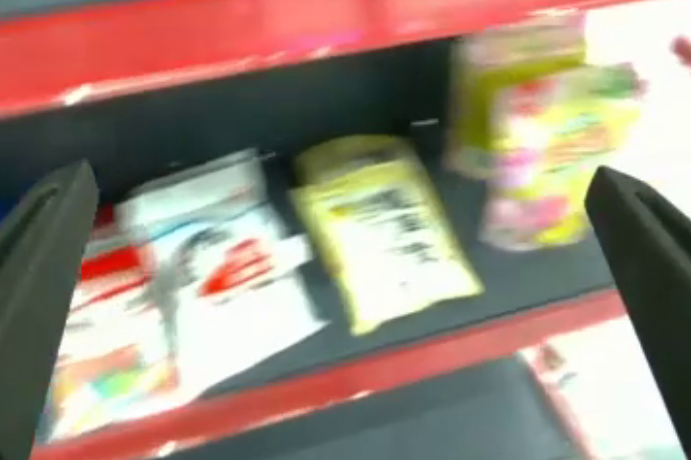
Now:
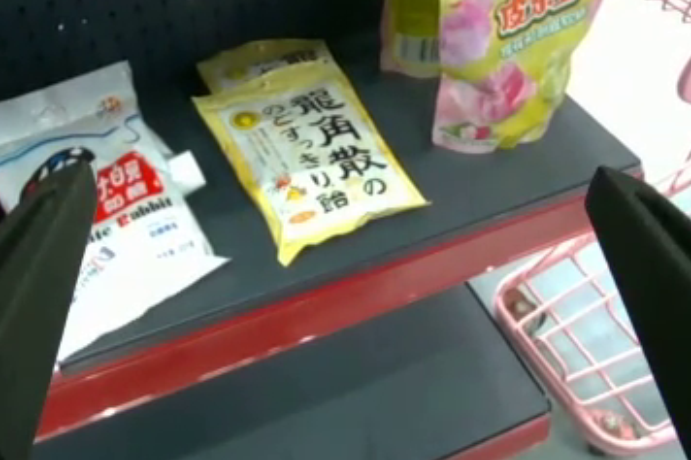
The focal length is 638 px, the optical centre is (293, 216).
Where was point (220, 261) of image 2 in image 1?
[318, 325]
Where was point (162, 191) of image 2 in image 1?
[275, 267]
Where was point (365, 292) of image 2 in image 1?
[423, 358]
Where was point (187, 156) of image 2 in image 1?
[298, 238]
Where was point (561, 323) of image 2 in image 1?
[587, 381]
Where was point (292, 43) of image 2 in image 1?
[377, 141]
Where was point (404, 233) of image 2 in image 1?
[457, 315]
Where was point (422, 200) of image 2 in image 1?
[472, 290]
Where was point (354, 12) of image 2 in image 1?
[429, 117]
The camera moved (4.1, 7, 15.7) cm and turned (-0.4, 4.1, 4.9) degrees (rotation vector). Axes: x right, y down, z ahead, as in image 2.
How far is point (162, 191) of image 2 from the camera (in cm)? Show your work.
Same point in image 1: (275, 267)
Lens distortion: small
Corrected for the turn = (275, 267) rotated by (0.4, -4.1, -4.9) degrees = (233, 266)
Disparity in y = 266 − 191 = 75 px
Pixels from centre = 266 − 216 = 50 px
Depth = (focal length × move down − pixels from centre × move ahead) / disparity = (638 × 7 − 50 × 15.7) / 75 = (4466 − 785) / 75 = 3681 / 75 = 49.1 cm
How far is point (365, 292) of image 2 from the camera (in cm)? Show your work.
Same point in image 1: (423, 358)
Lens distortion: small
Corrected for the turn = (423, 358) rotated by (0.4, -4.1, -4.9) degrees = (387, 342)
Disparity in y = 342 − 292 = 50 px
Pixels from centre = 342 − 216 = 126 px
Depth = (focal length × move down − pixels from centre × move ahead) / disparity = (638 × 7 − 126 × 15.7) / 50 = (4466 − 1978.2) / 50 = 2487.8 / 50 = 49.8 cm
